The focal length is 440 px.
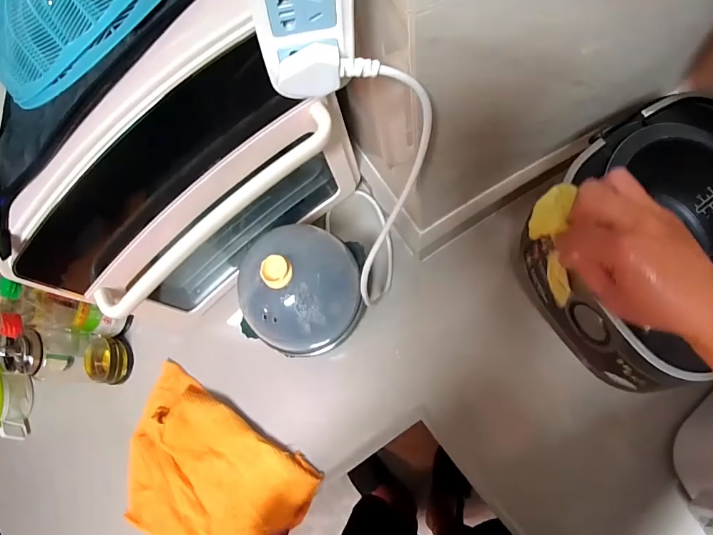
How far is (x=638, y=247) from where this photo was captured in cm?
25.5

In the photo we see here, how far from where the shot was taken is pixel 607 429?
461 millimetres

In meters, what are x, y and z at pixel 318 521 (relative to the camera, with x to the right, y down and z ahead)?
(-0.168, 0.785, 1.243)

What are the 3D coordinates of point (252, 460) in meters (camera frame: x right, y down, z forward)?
(-0.147, 0.236, 0.522)

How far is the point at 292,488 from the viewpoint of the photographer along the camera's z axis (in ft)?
1.635

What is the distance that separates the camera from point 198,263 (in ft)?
1.824

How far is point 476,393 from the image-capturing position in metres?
0.532

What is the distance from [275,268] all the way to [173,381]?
0.933 ft

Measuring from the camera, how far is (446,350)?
1.807ft

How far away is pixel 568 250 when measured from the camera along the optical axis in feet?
1.088

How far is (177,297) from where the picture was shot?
0.559 metres

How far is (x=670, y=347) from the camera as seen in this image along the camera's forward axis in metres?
0.309

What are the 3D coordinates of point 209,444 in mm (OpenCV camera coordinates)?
(-210, 219, 535)
